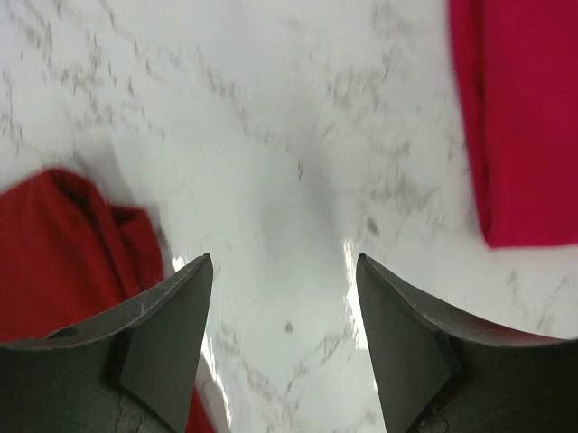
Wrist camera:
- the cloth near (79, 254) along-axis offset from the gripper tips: 1.1 in
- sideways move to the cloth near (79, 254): left 4.4 in
